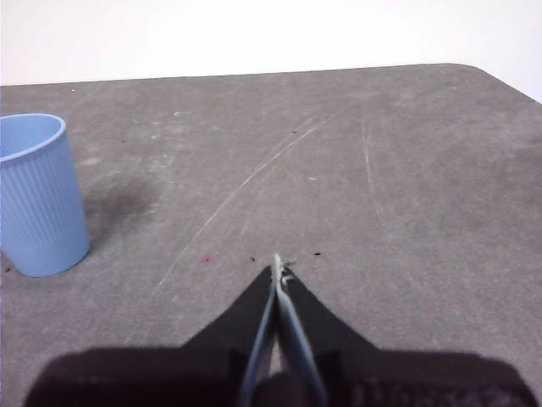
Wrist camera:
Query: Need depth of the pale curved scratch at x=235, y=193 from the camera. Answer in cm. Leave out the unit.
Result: 38.3
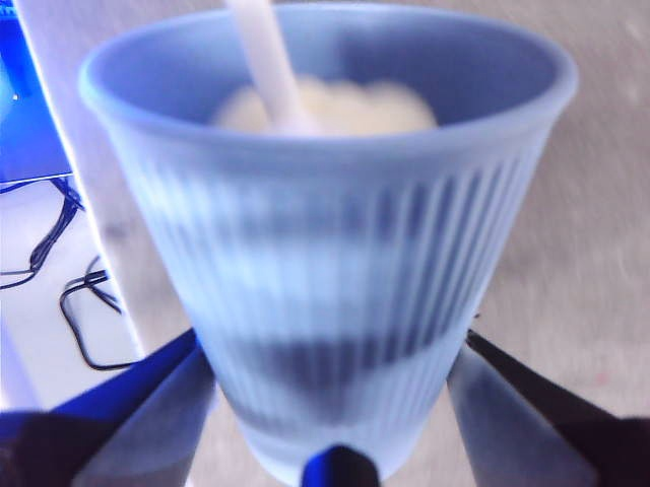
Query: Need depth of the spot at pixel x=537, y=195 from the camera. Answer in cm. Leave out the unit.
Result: 20.8
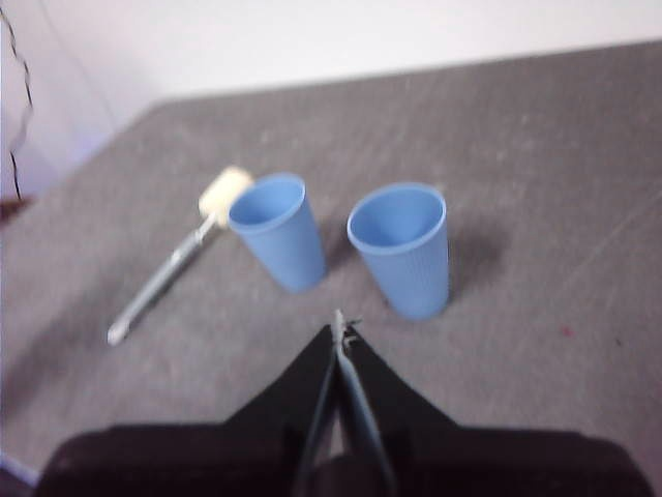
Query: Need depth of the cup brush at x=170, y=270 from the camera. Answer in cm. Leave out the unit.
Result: 58.6
